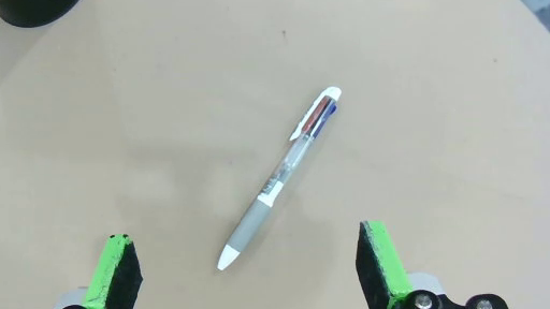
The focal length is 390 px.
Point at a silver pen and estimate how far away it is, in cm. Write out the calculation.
Position in the image: (322, 107)
Opposite edges: (219, 269), (335, 87)
Size in pixels = √((335 - 219)² + (269 - 87)²) = 216 px
Real size ≈ 14.1 cm
Distance from the camera = focal length · real size / size in pixels = 390 · 14.1 / 216 = 25.5 cm
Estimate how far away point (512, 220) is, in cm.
27.6
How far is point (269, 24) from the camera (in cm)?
26.0
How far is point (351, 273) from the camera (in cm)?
25.2
